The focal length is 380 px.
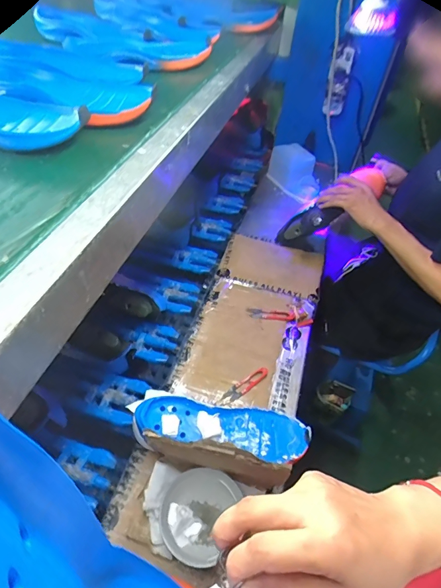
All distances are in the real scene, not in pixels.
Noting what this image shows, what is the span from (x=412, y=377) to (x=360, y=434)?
0.396m

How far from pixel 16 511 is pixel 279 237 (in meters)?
0.879

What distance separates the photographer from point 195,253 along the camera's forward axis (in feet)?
3.211

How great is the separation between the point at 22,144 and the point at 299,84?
0.951 m

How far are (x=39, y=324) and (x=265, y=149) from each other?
1244mm

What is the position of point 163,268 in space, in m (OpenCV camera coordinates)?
(-0.143, -0.064, 0.940)

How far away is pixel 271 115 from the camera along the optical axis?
1.272 meters

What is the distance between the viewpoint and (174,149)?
523mm

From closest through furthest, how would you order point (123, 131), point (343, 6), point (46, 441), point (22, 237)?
1. point (22, 237)
2. point (123, 131)
3. point (46, 441)
4. point (343, 6)

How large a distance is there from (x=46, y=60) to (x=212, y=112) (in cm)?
29.5

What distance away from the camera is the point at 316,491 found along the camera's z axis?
24.2 cm

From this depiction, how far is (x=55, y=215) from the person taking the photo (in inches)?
15.13

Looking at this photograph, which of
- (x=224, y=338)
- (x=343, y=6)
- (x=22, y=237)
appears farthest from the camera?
(x=343, y=6)

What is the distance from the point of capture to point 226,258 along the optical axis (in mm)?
918

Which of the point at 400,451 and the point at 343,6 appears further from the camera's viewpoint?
the point at 400,451

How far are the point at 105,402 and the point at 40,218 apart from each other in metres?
0.404

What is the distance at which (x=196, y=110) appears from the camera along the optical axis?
60.1cm

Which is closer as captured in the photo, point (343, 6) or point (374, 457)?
point (343, 6)

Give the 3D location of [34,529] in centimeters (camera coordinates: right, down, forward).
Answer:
(-6.2, 7.9, 12.6)

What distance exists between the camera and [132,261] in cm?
90.4

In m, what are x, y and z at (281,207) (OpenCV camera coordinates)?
(0.181, -0.258, 1.120)

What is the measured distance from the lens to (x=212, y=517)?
0.507 metres

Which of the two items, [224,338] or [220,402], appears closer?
[220,402]
